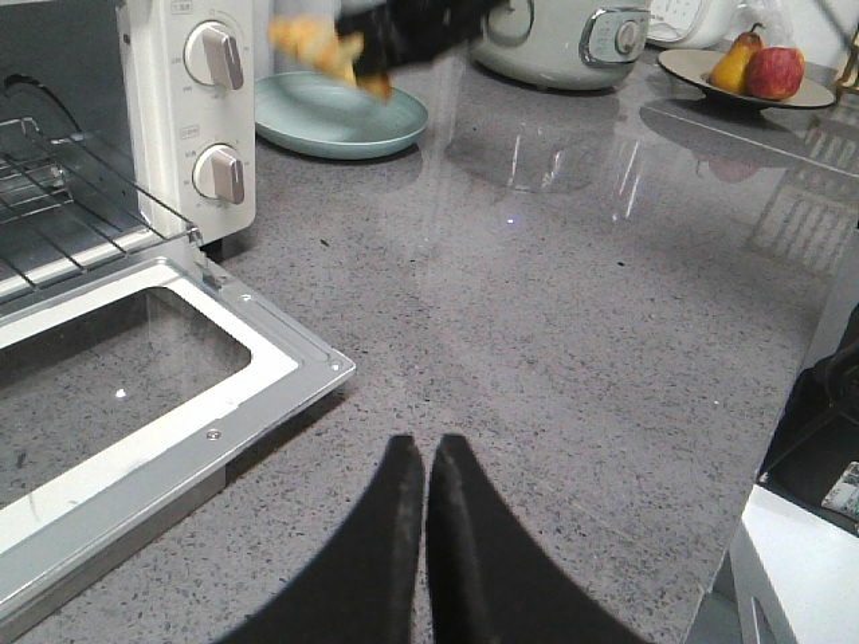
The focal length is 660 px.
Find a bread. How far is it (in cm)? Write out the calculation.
Location: (309, 39)
Edge pixels: (323, 73), (342, 36)
Size in the image = √((342 − 323)² + (73 − 36)²) = 42 px
Real size ≈ 3.5 cm
Distance from the camera = focal length × real size / size in the image = 660 × 3.5 / 42 = 55.0 cm
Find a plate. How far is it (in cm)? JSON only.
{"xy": [312, 114], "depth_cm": 71.1}
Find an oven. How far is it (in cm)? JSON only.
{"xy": [148, 365], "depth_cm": 39.0}
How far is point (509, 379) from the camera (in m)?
0.42
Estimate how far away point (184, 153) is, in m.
0.40
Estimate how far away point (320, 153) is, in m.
0.63
